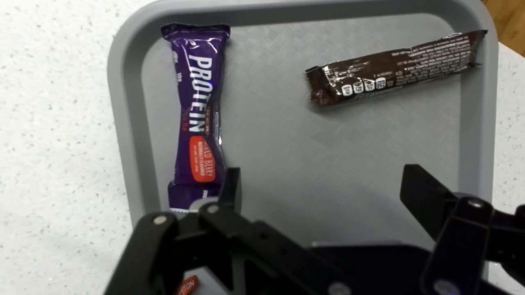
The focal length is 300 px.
### If you measured the brown-wrapped bar at (398, 70) with a tape, what would you get along its longest side? Answer in a sentence.
Measured end to end, the brown-wrapped bar at (398, 70) is approximately 12.9 centimeters.

### Do you know how wide the brown-wrapped bar at (398, 70) is? Answer in a sentence.
Edge to edge, the brown-wrapped bar at (398, 70) spans 2.8 centimeters.

### I want the one farther from the camera, the purple protein bar at (198, 103) or the tray at (287, 143). Answer in a sentence.
Given the purple protein bar at (198, 103) and the tray at (287, 143), the farther one from the lens is the tray.

### Camera distance of the brown-wrapped bar at (398, 70)? Answer in a sentence.
The distance between the lens and the brown-wrapped bar at (398, 70) is 22.2 centimeters.

